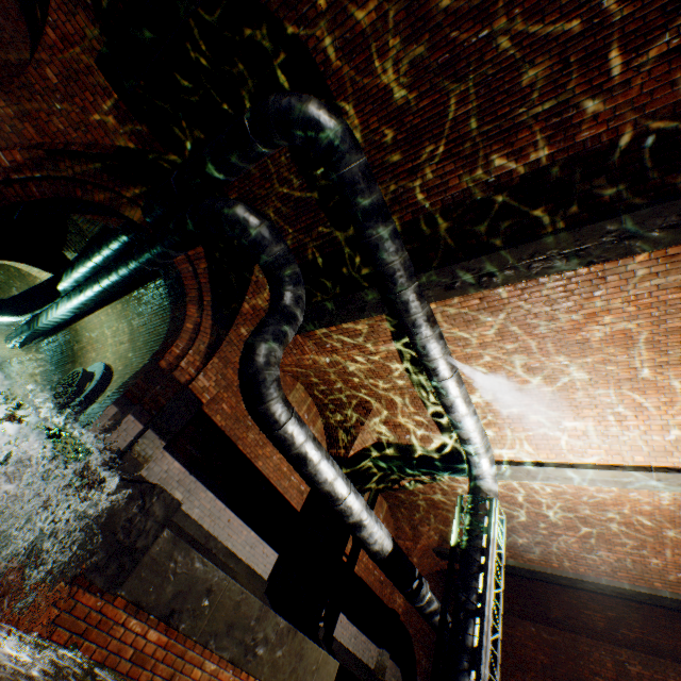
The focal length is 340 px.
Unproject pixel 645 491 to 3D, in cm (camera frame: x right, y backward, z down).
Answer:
(611, -682, 302)

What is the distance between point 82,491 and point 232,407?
4.24 metres

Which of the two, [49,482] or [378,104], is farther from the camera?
[378,104]

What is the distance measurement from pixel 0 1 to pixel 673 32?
9.20m

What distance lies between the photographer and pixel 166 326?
29.5 ft

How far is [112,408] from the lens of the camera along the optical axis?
19.0 ft

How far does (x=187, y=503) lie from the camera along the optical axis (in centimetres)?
647

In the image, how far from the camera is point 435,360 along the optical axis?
6.18 metres

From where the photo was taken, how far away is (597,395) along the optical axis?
6137 millimetres

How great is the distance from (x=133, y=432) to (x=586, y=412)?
8.19 m

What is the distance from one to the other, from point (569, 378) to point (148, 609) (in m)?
7.06

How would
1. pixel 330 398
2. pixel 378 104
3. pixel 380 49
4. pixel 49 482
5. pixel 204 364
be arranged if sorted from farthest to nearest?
1. pixel 330 398
2. pixel 204 364
3. pixel 378 104
4. pixel 380 49
5. pixel 49 482

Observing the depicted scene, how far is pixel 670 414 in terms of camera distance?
18.9 feet

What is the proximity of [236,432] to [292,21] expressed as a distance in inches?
280

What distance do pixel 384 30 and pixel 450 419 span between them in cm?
638

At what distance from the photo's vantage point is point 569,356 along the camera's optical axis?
5.90 metres

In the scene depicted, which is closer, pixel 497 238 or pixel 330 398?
pixel 497 238

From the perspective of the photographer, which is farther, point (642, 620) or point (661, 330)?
point (642, 620)

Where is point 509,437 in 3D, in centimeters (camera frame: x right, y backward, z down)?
(367, -741, 212)

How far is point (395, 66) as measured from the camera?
14.2 ft

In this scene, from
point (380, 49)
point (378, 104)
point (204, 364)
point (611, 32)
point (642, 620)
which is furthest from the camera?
point (642, 620)

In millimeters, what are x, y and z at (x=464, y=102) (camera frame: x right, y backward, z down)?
(1564, -4297, -3001)

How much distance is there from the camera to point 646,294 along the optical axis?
472cm
